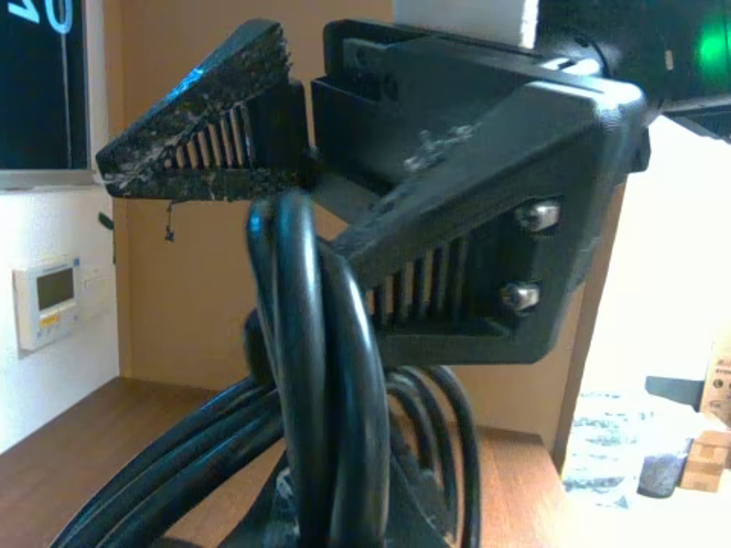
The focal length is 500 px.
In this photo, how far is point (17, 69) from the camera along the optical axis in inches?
27.87

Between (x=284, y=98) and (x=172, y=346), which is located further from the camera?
(x=172, y=346)

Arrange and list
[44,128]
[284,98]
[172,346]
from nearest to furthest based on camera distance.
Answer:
[284,98], [44,128], [172,346]

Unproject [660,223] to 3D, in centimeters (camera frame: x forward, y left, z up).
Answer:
(217.3, -127.5, 22.1)

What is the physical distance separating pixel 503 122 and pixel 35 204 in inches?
31.38

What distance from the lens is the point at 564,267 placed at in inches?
4.48

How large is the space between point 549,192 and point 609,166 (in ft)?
0.046

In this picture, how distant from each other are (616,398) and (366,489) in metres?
2.396

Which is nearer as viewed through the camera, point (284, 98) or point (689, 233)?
point (284, 98)

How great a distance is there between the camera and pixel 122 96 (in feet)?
2.788

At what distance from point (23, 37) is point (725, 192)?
243.7 centimetres

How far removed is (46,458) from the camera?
685 mm

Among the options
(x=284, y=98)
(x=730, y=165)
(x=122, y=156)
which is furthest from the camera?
(x=730, y=165)

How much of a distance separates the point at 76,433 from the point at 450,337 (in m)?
0.831

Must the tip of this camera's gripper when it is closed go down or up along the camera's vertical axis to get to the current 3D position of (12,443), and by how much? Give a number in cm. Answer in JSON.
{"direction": "down", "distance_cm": 21.8}

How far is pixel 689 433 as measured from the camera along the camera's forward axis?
7.143ft

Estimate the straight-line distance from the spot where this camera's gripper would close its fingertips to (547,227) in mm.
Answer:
64

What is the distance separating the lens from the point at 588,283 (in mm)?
810

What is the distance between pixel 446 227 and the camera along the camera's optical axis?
0.098 meters

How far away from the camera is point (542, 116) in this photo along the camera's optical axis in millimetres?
99

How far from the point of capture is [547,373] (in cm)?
85.1

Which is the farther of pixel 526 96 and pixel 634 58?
pixel 634 58

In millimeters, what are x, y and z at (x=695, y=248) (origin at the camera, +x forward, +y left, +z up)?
(2168, -1422, 109)

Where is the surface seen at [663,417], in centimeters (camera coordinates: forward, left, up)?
(214.6, -127.5, -61.7)

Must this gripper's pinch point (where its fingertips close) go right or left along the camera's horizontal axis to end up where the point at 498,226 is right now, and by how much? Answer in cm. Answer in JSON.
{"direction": "right", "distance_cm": 3.4}

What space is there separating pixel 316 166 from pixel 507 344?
10.7 centimetres

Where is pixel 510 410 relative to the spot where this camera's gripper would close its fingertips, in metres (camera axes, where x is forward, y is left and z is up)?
(0.780, -0.259, -0.205)
